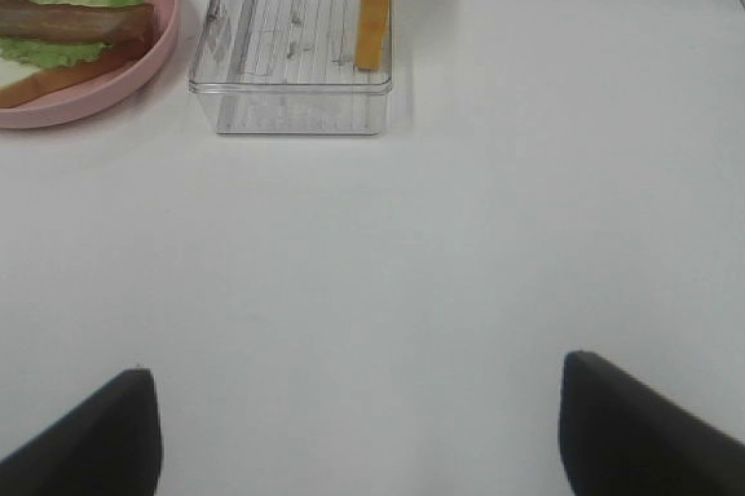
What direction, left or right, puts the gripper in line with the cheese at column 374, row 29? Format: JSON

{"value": "right"}

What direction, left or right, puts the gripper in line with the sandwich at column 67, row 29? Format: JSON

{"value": "left"}

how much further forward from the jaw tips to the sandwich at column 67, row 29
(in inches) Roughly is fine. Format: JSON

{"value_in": 15}

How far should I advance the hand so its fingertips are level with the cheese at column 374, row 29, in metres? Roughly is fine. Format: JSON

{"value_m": 0.37}

